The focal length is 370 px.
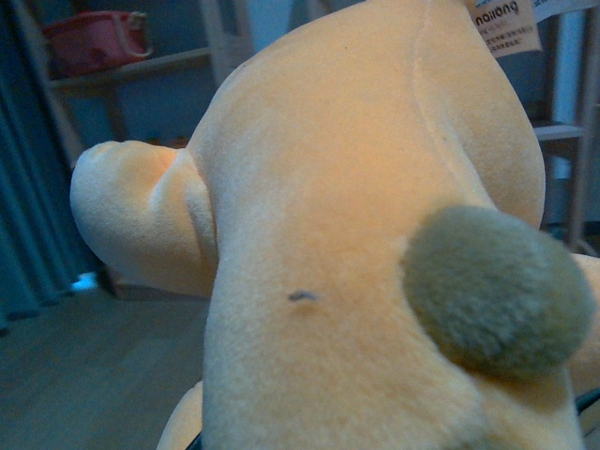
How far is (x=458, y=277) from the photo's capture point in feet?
0.26

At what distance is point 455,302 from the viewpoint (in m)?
0.08

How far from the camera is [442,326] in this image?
0.08 metres

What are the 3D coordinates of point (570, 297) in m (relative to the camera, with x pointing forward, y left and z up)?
(0.073, -0.053, -0.013)

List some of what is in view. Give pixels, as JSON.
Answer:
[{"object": "yellow-orange plush", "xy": [356, 235]}, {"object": "paper tag", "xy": [506, 28]}]

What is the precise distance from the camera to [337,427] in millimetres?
72

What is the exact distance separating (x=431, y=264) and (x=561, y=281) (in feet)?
0.08

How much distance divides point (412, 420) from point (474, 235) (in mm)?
41

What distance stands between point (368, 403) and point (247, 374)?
0.03m

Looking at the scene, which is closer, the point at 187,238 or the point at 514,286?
the point at 514,286

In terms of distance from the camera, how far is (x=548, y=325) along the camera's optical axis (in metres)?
0.07

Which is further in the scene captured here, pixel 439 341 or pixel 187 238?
pixel 187 238

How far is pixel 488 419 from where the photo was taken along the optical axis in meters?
0.07

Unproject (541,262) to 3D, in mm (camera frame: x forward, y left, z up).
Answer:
(74, -48, -7)

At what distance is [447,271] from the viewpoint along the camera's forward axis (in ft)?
0.27

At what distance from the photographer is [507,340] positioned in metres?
0.07

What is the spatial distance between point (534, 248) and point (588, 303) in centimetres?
1.5
